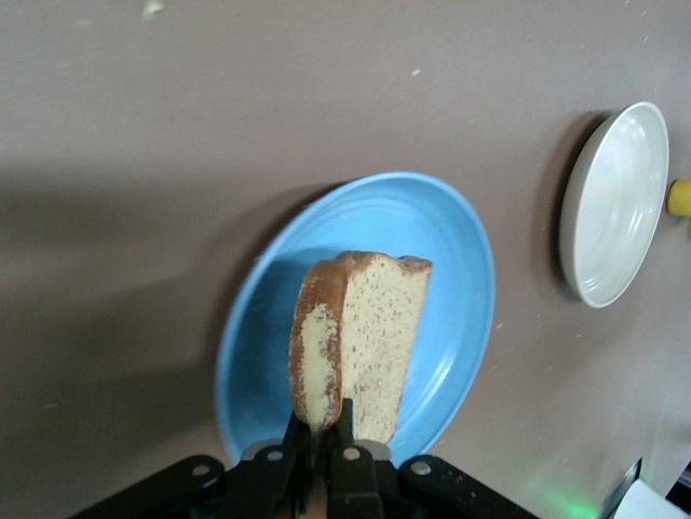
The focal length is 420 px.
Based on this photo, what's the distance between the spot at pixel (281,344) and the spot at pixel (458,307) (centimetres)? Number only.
13.5

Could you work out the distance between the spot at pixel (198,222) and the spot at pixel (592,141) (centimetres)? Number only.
34.9

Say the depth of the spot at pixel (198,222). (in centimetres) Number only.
18.8

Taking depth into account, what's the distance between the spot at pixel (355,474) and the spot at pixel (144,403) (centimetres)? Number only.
12.8

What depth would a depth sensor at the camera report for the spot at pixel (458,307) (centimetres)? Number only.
29.5

